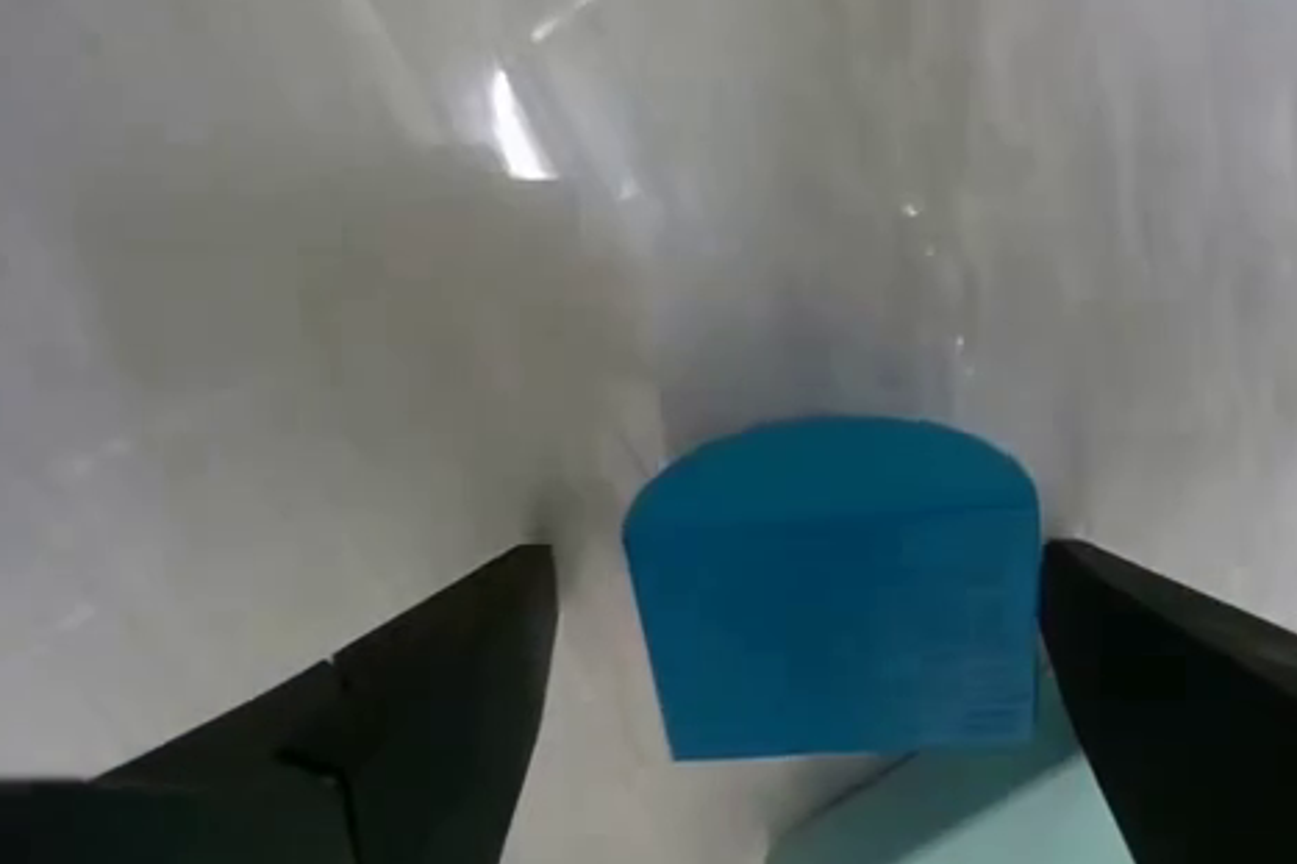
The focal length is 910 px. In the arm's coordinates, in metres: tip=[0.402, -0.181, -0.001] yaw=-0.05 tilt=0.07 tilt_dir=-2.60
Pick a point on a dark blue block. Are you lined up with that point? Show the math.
Dark blue block: pixel (831, 584)
Spot straight below the gripper: (824, 594)
Gap right in the picture ≈ 0.000 m
Gap up in the picture ≈ 0.009 m
Picture right, in the arm's axes = (cos(yaw), sin(yaw)) = (cos(-0.05), sin(-0.05)) = (0.999, -0.050)
Picture up, in the arm's axes = (-sin(yaw), cos(yaw)) = (0.050, 0.999)
Move = gap right × picture right + gap up × picture up = 0.000 × (0.999, -0.050) + 0.009 × (0.050, 0.999) = (0.000, 0.009) m
Target = tip + move = (0.402, -0.181) + (0.000, 0.009) = (0.402, -0.172) m
Length of the move = √(0.000² + 0.009²) = 0.009 m
Lined up (within 0.02 m)? 0.009 < 0.02, so yes
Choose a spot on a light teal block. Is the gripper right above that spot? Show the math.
Light teal block: pixel (978, 848)
Spot straight below the gripper: (824, 594)
Gap right in the picture ≈ 0.021 m
Gap up in the picture ≈ -0.032 m
Picture right, in the arm's axes = (cos(yaw), sin(yaw)) = (cos(-0.05), sin(-0.05)) = (0.999, -0.050)
Picture up, in the arm's axes = (-sin(yaw), cos(yaw)) = (0.050, 0.999)
Move = gap right × picture right + gap up × picture up = 0.021 × (0.999, -0.050) + (-0.032) × (0.050, 0.999) = (0.019, -0.033) m
Target = tip + move = (0.402, -0.181) + (0.019, -0.033) = (0.421, -0.214) m
Length of the move = √(0.019² + (-0.033)²) = 0.038 m
Lined up (within 0.02 m)? 0.038 ≥ 0.02, so no
